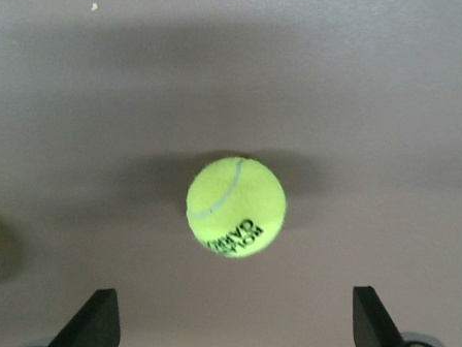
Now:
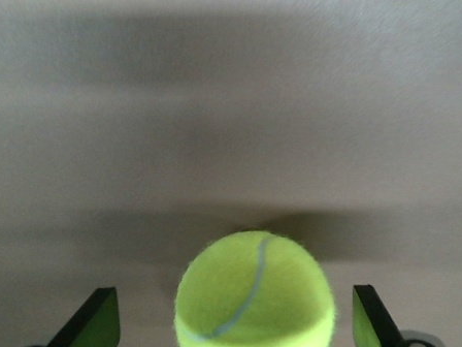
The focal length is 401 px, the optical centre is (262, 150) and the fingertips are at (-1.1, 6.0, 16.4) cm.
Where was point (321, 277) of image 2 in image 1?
[277, 183]
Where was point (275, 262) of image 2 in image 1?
[247, 172]
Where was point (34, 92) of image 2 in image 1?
[87, 81]
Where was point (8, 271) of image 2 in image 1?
[72, 203]
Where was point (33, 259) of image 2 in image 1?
[89, 195]
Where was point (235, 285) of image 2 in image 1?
[222, 184]
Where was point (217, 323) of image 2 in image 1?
[211, 205]
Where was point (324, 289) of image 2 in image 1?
[279, 190]
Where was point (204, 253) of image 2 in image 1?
[203, 170]
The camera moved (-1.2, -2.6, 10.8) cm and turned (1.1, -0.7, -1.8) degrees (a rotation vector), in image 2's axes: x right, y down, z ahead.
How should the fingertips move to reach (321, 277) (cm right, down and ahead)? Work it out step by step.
In image 1: (277, 183)
Lens distortion: small
Corrected for the turn = (277, 183) rotated by (-1.1, 0.7, 1.8) degrees = (281, 191)
Shift in y = 191 − 277 = -86 px
Pixels from centre = 191 − 150 = 41 px
Depth = (focal length × move down − pixels from centre × move ahead) / shift = (401 × (-2.6) − 41 × 10.8) / (-86) = (-1042.6 − 442.8) / (-86) = -1485.4 / (-86) = 17.3 cm
Right of the camera = (x − centre x) × depth / focal length = (321 − 262) × 17.3 / 401 = 2.5 cm
Down from the camera = (y − centre y) × depth / focal length = (277 − 150) × 17.3 / 401 = 5.5 cm
From the fingertips = (right, down, depth) − fingertips = (2.5, 5.5, 17.3) − (-1.1, 6.0, 16.4) = (3.6, -0.5, 0.9) cm
If I closed now, would that point be between the fingertips? maybe
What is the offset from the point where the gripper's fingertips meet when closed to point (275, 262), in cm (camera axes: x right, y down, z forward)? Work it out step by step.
In image 1: (247, 172)
Lens distortion: small
Corrected for the turn = (247, 172) rotated by (-1.1, 0.7, 1.8) degrees = (251, 179)
Shift in y = 179 − 262 = -83 px
Pixels from centre = 179 − 150 = 29 px
Depth = (focal length × move down − pixels from centre × move ahead) / shift = (401 × (-2.6) − 29 × 10.8) / (-83) = (-1042.6 − 313.2) / (-83) = -1355.8 / (-83) = 16.3 cm
Right of the camera = (x − centre x) × depth / focal length = (275 − 262) × 16.3 / 401 = 0.5 cm
Down from the camera = (y − centre y) × depth / focal length = (262 − 150) × 16.3 / 401 = 4.6 cm
From the fingertips = (right, down, depth) − fingertips = (0.5, 4.6, 16.3) − (-1.1, 6.0, 16.4) = (1.6, -1.4, -0.1) cm
If I closed now, would that point be between the fingertips? maybe
